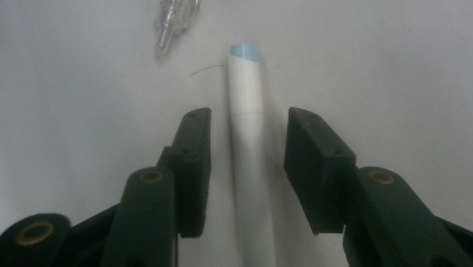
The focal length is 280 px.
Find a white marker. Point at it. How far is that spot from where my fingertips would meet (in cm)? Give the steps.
Where the fingertips would meet: at (245, 127), depth ≈ 11.2 cm
White marker: at (255, 223), depth ≈ 10.3 cm
Forward = object depth − fingertip depth = 10.3 − 11.2 = -0.9 cm
Right of the fingertips ≈ 0.3 cm
Down from the fingertips ≈ 3.5 cm
Straight-line distance = √(forward² + right² + down²) = √((-0.9)² + 0.3² + 3.5²) = 3.6 cm
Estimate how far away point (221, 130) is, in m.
0.117
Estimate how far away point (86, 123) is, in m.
0.120
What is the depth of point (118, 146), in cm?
11.8
